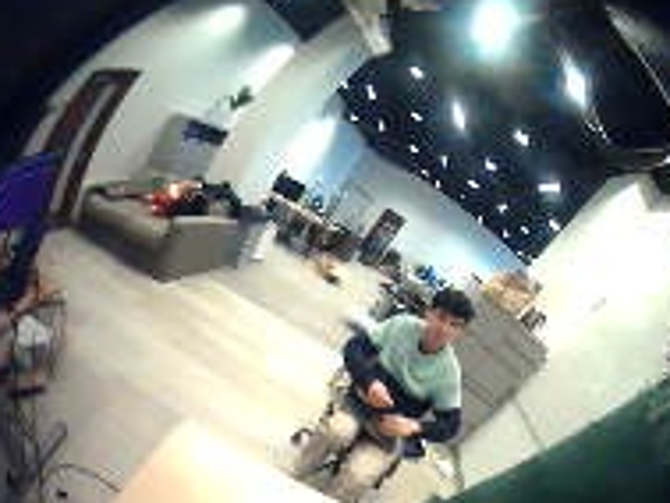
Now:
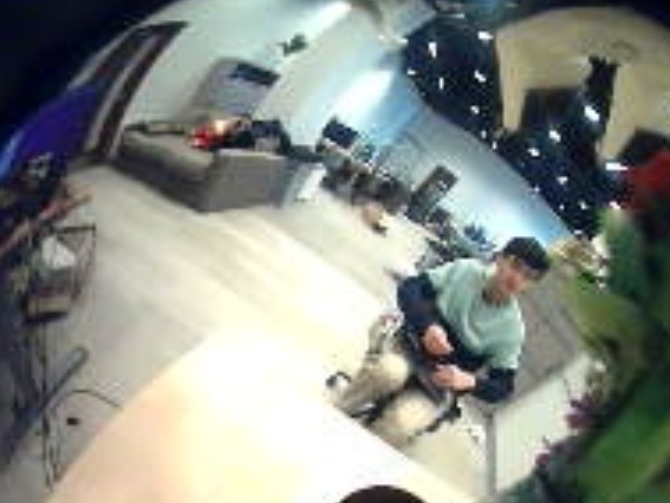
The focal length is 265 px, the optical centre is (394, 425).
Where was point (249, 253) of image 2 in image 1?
[209, 319]
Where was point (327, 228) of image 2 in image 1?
[283, 286]
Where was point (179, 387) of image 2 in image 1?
[159, 473]
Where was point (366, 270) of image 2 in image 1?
[322, 324]
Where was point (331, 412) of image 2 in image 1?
[283, 478]
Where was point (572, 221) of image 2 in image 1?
[516, 246]
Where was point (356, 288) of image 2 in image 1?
[313, 344]
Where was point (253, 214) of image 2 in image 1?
[211, 279]
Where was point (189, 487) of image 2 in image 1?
out of view
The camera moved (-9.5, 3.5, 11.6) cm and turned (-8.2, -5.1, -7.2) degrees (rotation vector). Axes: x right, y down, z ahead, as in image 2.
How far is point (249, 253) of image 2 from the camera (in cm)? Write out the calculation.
Match in image 1: (209, 319)
Lens distortion: too large to triangulate
Depth by eye ≈ 162.9 cm
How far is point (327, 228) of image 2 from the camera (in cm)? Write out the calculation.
Match in image 1: (283, 286)
Lens distortion: too large to triangulate
Depth by eye ≈ 275.0 cm
